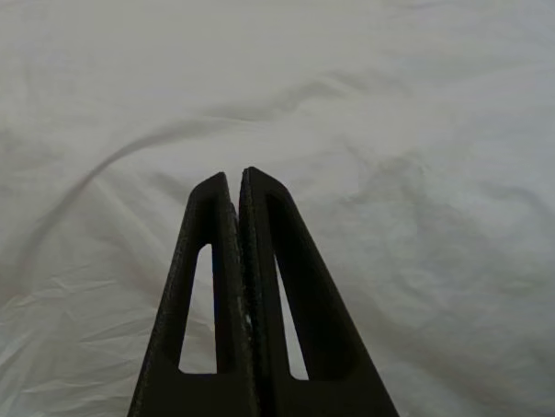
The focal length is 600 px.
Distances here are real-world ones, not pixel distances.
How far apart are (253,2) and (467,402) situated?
0.367 meters

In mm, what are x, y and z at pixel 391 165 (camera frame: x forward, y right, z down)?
(446, 79, -31)

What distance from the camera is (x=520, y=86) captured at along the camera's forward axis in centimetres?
49.4

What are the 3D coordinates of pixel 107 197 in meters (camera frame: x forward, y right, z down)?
(0.407, -0.119, -0.008)

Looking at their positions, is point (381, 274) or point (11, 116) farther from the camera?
point (381, 274)

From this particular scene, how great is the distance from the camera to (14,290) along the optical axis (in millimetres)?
432

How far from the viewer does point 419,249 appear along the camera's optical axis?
1.485 feet

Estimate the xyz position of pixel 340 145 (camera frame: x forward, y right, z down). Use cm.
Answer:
(44.2, 4.3, -4.5)

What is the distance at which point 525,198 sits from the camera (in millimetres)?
458

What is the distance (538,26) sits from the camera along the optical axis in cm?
53.2

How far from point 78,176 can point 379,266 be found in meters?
0.225

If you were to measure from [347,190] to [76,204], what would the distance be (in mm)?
192

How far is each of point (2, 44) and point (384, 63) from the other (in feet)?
0.965

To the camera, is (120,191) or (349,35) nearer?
(120,191)

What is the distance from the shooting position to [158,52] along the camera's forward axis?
44.7cm

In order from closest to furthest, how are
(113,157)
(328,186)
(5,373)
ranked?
1. (113,157)
2. (328,186)
3. (5,373)

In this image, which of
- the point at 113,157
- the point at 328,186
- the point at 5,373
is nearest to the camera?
the point at 113,157

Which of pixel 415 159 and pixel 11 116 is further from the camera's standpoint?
pixel 415 159

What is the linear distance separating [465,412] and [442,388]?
0.034 metres

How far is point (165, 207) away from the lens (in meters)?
0.411

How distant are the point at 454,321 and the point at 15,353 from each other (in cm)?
34.4

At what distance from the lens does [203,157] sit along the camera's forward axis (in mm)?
417

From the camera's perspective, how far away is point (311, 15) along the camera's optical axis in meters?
0.494
